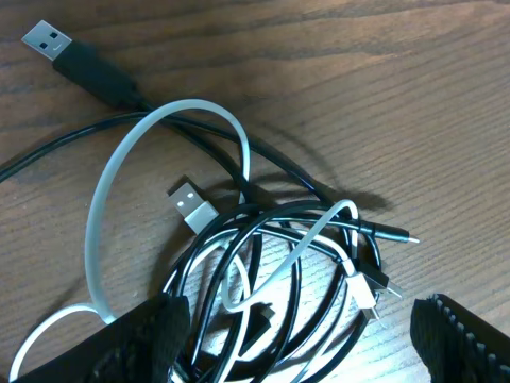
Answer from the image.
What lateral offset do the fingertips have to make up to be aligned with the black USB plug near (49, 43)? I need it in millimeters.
left by 99
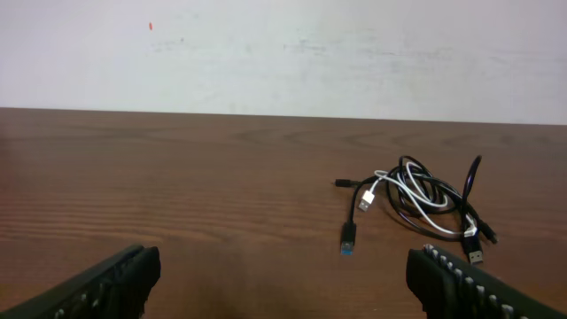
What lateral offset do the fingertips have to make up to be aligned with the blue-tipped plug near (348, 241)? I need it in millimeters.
right by 70
